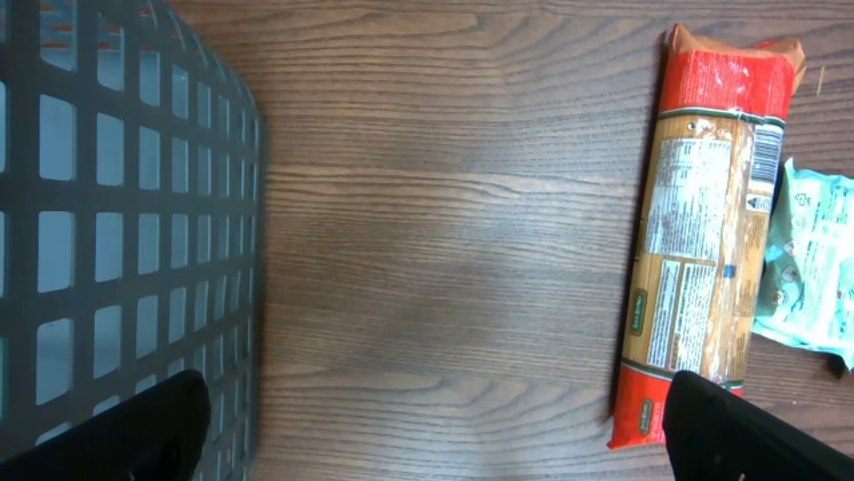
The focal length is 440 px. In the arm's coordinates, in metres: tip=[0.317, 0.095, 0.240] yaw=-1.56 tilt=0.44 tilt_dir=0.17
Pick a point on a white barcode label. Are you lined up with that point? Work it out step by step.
White barcode label: pixel (769, 132)
Where the gripper would land: (450, 279)
Gap right in the image ≈ 0.213 m
Gap up in the image ≈ 0.107 m
Image right, in the arm's axes = (cos(yaw), sin(yaw)) = (cos(-1.56), sin(-1.56)) = (0.011, -1.000)
Image up, in the arm's axes = (-sin(yaw), cos(yaw)) = (1.000, 0.011)
Move = gap right × image right + gap up × image up = 0.213 × (0.011, -1.000) + 0.107 × (1.000, 0.011) = (0.109, -0.212) m
Target = tip + move = (0.317, 0.095) + (0.109, -0.212) = (0.426, -0.117) m
Distance to move = √(0.109² + (-0.212)²) = 0.238 m
Lined up (within 0.02 m)? 0.238 ≥ 0.02, so no
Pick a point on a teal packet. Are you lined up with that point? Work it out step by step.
Teal packet: pixel (805, 302)
Where the gripper would land: (450, 279)
Gap right in the image ≈ 0.242 m
Gap up in the image ≈ -0.007 m
Image right, in the arm's axes = (cos(yaw), sin(yaw)) = (cos(-1.56), sin(-1.56)) = (0.011, -1.000)
Image up, in the arm's axes = (-sin(yaw), cos(yaw)) = (1.000, 0.011)
Move = gap right × image right + gap up × image up = 0.242 × (0.011, -1.000) + (-0.007) × (1.000, 0.011) = (-0.004, -0.242) m
Target = tip + move = (0.317, 0.095) + (-0.004, -0.242) = (0.313, -0.147) m
Distance to move = √((-0.004)² + (-0.242)²) = 0.242 m
Lined up (within 0.02 m)? 0.242 ≥ 0.02, so no
